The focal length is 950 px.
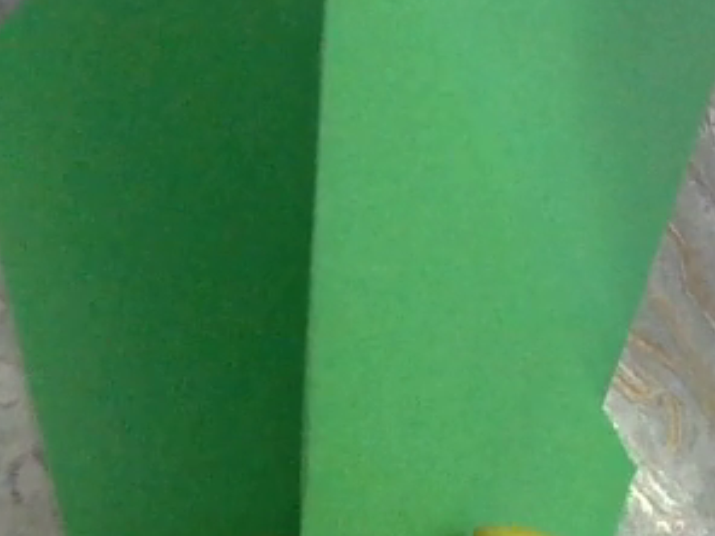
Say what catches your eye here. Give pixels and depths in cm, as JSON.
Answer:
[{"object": "paper", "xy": [448, 245], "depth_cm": 9.7}]

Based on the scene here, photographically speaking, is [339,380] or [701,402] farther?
[701,402]

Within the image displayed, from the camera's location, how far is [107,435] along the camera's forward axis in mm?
112

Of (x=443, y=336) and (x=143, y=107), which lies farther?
(x=143, y=107)

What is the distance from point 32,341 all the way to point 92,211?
0.057 ft

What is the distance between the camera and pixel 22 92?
12.0 centimetres

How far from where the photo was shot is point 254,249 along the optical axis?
0.12m

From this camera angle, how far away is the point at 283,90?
0.417 feet

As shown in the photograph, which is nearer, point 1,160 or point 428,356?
point 428,356

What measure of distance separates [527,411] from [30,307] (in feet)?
0.20

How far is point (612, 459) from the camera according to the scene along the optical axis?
0.445 feet

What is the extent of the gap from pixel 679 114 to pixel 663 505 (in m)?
0.06

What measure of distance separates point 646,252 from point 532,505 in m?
0.05

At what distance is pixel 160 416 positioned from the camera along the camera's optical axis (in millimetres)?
113

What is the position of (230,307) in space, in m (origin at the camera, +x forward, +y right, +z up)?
(0.118, -0.016, -0.005)

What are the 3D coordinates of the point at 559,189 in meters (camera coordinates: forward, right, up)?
(0.124, 0.027, 0.010)

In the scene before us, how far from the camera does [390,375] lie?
0.09 metres

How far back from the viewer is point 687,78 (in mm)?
155
